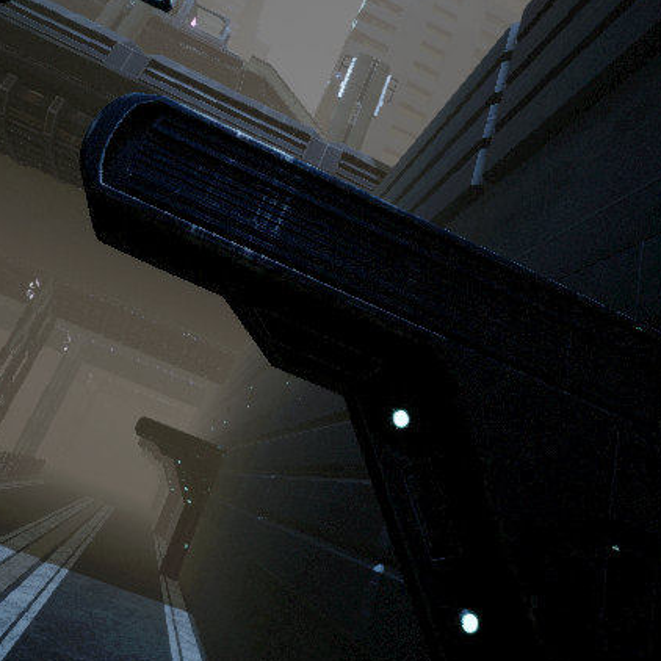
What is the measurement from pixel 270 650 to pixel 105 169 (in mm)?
7907

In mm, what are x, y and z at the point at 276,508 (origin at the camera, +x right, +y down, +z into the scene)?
(-1133, 3489, 9886)

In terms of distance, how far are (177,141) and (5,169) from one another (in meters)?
21.4

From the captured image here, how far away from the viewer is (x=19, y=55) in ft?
40.5

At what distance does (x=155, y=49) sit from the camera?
29557 millimetres

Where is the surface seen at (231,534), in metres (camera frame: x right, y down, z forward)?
(-2.61, 5.19, 12.65)

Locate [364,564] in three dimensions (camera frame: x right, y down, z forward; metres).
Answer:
(0.33, 2.64, 5.81)

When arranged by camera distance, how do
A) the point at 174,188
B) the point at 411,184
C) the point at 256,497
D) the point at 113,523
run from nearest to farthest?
1. the point at 174,188
2. the point at 411,184
3. the point at 256,497
4. the point at 113,523

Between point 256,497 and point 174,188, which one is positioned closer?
point 174,188

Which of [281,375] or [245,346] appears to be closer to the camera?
[281,375]

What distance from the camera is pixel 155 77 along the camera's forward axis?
13.6 m

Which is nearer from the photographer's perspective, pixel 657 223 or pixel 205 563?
pixel 657 223

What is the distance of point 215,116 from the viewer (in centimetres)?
1367

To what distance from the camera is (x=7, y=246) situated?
90.6ft

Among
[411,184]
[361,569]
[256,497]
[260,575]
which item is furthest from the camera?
[256,497]

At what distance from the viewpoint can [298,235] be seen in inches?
105

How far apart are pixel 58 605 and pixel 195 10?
3462 centimetres

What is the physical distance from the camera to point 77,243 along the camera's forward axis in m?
23.9

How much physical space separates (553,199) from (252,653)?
8.24 metres

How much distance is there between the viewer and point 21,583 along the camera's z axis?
1056 cm

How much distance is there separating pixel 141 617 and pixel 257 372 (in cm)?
1054

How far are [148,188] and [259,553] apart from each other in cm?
886

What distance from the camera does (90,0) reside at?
27960 millimetres
